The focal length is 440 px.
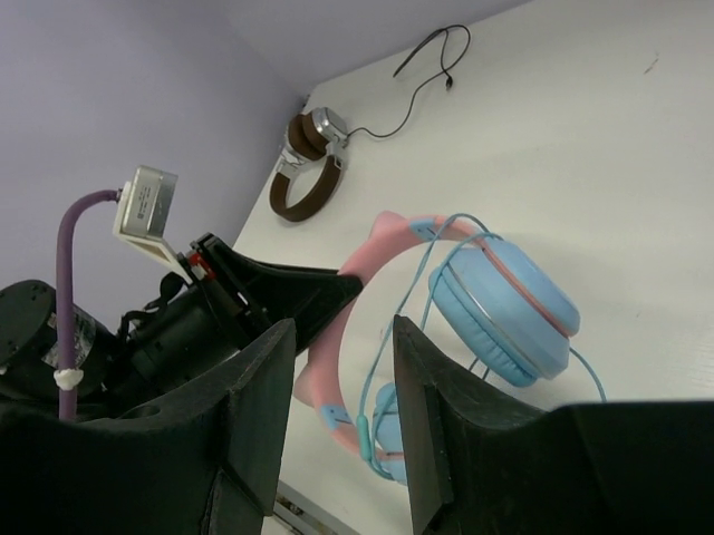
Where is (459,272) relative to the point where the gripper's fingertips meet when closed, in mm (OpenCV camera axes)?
(60, -18, 94)

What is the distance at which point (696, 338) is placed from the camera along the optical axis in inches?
11.97

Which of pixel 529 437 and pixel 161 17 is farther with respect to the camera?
pixel 161 17

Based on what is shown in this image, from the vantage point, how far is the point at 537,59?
541 millimetres

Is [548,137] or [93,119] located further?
[93,119]

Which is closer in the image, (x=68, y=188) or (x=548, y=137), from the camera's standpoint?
(x=548, y=137)

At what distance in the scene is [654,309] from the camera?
329 mm

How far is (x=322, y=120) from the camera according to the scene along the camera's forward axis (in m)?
0.698

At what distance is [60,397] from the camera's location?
227 millimetres

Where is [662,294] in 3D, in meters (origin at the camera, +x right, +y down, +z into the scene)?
(0.230, 0.018, 0.331)

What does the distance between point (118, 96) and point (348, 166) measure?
0.416 metres

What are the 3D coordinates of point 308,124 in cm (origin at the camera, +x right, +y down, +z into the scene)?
(-8.2, -23.6, 70.7)

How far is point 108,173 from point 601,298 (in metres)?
0.749

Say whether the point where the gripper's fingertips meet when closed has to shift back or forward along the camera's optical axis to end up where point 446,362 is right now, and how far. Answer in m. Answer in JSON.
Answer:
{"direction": "back", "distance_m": 0.047}

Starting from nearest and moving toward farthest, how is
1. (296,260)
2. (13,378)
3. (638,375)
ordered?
(13,378)
(638,375)
(296,260)

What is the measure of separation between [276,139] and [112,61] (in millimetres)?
333

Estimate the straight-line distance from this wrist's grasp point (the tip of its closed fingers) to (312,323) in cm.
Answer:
17.8

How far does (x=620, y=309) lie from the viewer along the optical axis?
0.345 m

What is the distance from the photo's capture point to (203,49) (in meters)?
0.842

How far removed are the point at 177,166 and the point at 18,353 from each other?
66.8 centimetres

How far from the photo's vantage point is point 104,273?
2.408 feet

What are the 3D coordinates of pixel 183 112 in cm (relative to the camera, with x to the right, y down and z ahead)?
(-32.9, -29.8, 82.0)

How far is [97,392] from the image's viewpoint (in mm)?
261

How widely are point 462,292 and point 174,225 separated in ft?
2.318

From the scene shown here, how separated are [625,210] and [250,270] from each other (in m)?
0.320

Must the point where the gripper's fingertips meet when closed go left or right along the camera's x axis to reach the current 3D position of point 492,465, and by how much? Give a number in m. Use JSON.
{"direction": "right", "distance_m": 0.020}

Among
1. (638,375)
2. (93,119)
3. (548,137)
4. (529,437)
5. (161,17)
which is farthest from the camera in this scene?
(161,17)
